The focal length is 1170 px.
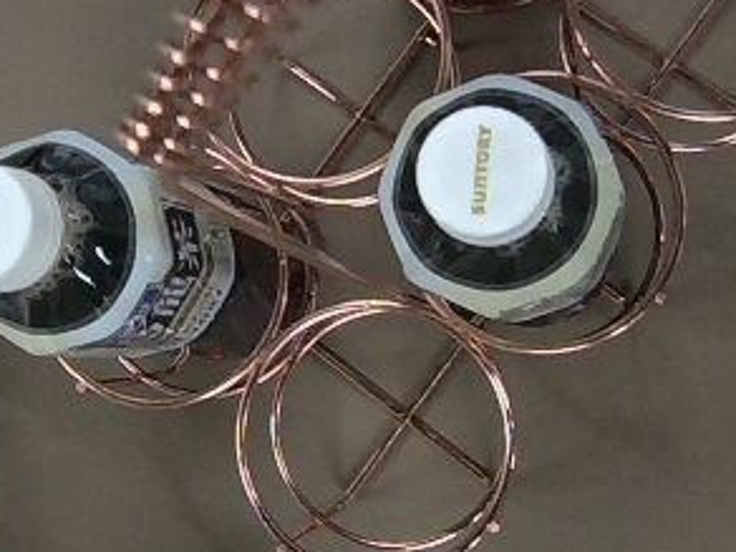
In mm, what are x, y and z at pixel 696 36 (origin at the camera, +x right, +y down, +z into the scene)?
(127, -93, 457)

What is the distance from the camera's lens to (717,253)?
451mm

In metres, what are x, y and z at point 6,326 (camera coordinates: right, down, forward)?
(-0.109, 0.015, 0.348)

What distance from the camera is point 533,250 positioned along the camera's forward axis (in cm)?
32.1

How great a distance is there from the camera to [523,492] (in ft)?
1.49

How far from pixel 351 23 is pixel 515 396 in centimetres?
16.2

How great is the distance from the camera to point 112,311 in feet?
1.14

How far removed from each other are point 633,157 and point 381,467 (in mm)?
152

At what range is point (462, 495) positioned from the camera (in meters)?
0.46

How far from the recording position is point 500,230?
11.73 inches

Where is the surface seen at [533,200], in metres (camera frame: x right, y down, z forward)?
(0.041, -0.019, 0.297)

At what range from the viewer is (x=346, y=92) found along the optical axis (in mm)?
471

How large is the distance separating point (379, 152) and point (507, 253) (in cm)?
15.9

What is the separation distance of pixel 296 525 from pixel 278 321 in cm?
8.2

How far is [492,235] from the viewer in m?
0.30

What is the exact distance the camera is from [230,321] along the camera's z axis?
436 mm

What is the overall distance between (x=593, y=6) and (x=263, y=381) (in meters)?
0.20

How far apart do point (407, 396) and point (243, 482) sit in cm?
7.2

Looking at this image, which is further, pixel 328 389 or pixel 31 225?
pixel 328 389

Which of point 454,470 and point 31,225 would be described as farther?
point 454,470
